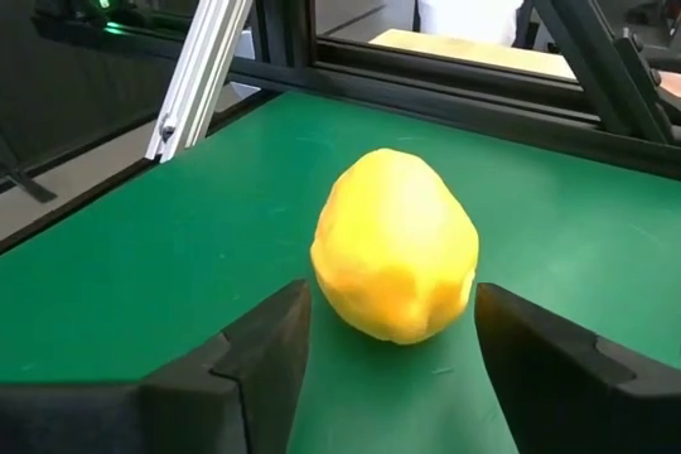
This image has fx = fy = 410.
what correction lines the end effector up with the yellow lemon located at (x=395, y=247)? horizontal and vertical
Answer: Shift 0.1cm to the left and 1.4cm up.
